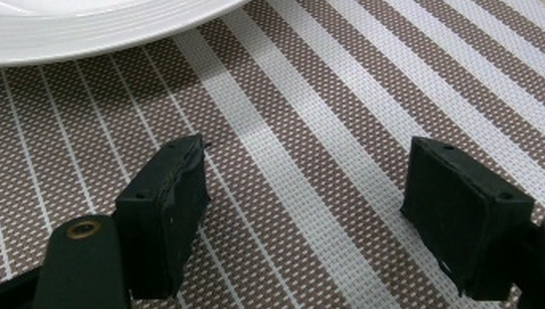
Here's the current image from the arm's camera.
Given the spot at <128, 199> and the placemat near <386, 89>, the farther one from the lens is the placemat near <386, 89>.
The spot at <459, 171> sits 72 mm from the camera.
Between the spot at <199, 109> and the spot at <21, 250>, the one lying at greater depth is the spot at <199, 109>.
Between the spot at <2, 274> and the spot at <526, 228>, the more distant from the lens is the spot at <2, 274>.
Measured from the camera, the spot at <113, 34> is 95 mm away.
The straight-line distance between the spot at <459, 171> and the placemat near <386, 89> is 62 mm.
